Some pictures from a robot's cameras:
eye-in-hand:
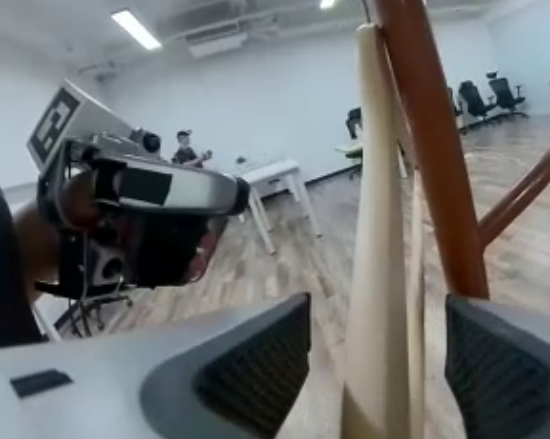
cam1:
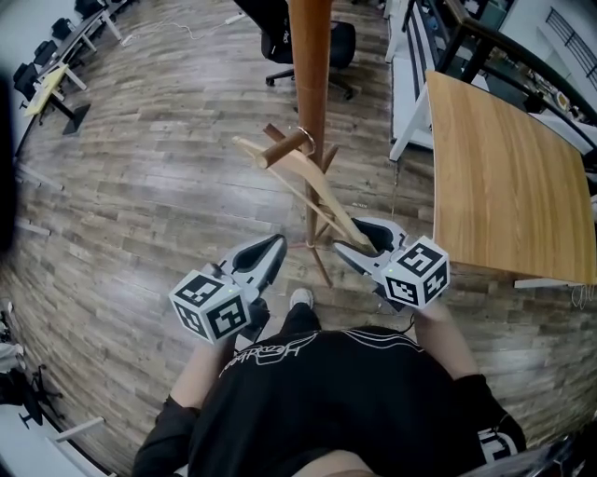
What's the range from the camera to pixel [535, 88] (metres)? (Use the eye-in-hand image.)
3.61 metres
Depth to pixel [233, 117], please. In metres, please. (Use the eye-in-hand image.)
4.85 metres
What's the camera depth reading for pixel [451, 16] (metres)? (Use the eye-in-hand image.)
4.01 metres
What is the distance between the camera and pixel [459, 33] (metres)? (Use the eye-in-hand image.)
4.09 metres
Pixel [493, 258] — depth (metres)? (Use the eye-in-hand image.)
1.38 metres
